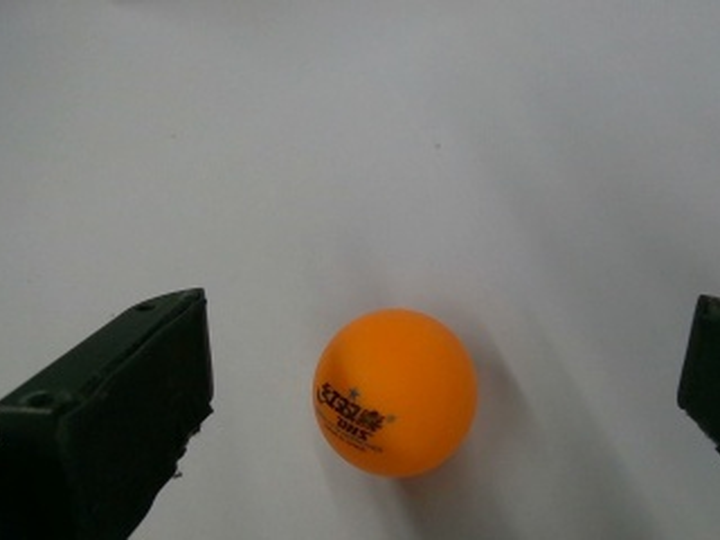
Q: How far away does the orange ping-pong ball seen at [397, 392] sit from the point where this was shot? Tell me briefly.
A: Looks like 10.4 centimeters.
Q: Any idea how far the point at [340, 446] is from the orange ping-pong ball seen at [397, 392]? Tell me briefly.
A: Straight line: 1.9 centimeters.
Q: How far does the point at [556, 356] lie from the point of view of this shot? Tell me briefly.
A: It's about 13.6 centimeters away.
